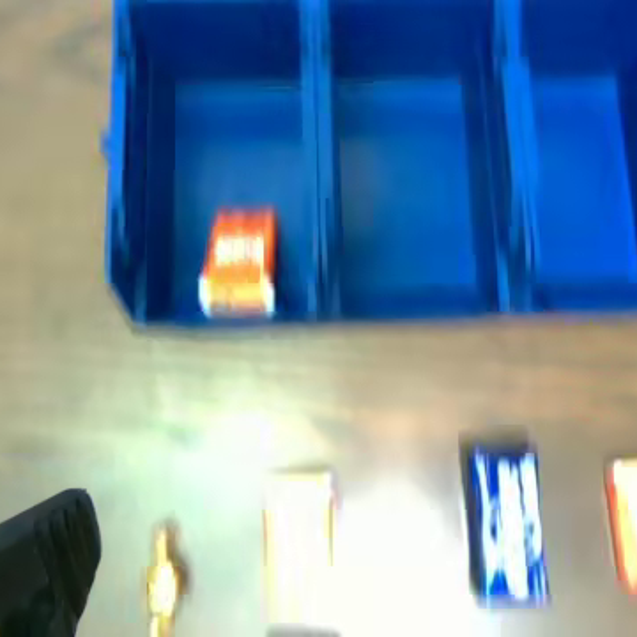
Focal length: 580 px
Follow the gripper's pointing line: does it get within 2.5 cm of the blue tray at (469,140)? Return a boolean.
false
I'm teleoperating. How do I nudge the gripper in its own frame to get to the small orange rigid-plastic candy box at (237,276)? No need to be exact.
left: 0.07 m, then down: 0.03 m, then forward: 0.19 m
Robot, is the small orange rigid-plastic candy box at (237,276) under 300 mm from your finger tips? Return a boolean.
true
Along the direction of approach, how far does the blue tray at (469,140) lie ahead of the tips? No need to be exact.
approximately 0.28 m
